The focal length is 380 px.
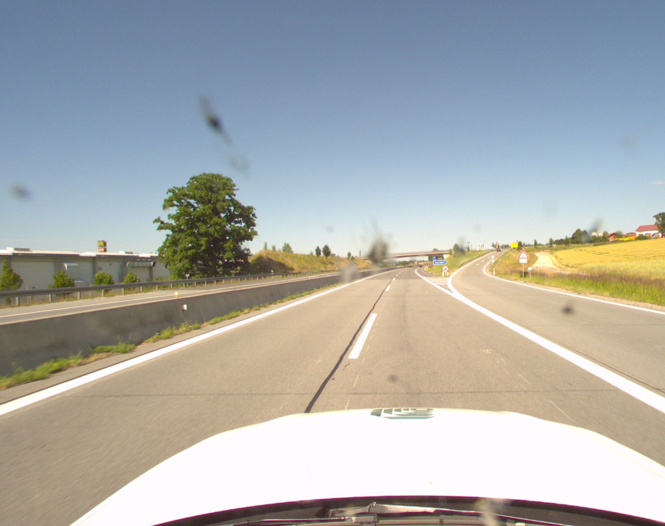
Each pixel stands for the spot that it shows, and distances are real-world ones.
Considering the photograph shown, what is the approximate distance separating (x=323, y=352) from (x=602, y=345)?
5.10m

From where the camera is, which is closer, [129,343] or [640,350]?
[640,350]

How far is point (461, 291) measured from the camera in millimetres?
20590

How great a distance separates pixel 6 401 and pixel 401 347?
5327 millimetres

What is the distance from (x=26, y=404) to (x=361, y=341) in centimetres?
490

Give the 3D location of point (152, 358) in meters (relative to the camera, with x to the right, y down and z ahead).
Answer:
(-3.00, 1.61, 7.19)

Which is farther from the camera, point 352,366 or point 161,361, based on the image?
point 161,361

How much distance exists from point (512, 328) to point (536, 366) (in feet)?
11.2

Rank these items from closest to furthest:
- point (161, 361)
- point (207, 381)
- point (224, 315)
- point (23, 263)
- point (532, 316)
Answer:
point (207, 381) → point (161, 361) → point (532, 316) → point (224, 315) → point (23, 263)

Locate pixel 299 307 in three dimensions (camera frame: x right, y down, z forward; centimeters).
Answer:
(-109, 165, 1477)

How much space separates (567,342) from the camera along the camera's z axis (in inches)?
264

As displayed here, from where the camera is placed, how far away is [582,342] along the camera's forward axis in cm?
662

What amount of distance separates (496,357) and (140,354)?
20.5 feet

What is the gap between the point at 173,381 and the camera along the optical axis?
5549mm

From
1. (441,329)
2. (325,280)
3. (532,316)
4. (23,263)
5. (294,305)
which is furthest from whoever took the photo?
(23,263)

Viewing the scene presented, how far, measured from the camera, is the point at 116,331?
8340 millimetres

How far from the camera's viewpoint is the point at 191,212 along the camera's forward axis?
65386 millimetres

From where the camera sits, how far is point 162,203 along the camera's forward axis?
6511 cm

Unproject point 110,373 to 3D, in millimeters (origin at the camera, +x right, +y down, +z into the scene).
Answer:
(-3162, 1602, 6239)

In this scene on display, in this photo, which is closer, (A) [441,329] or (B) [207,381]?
(B) [207,381]

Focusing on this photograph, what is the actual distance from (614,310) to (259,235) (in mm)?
60210

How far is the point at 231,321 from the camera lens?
11.6m

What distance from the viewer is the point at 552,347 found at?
6.34 metres
